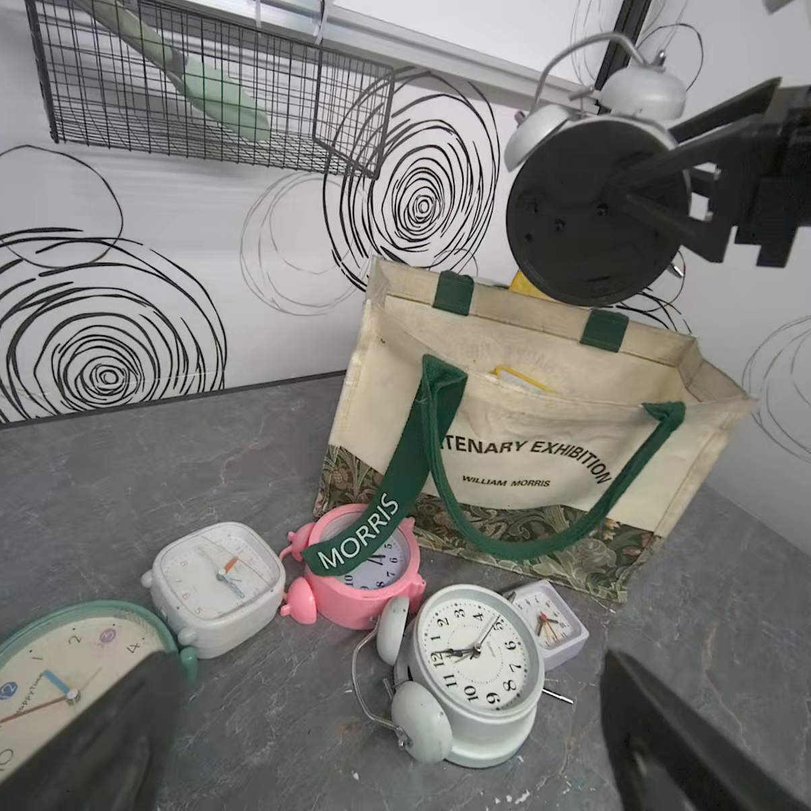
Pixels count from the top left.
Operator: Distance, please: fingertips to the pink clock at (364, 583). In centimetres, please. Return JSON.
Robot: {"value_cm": 32}
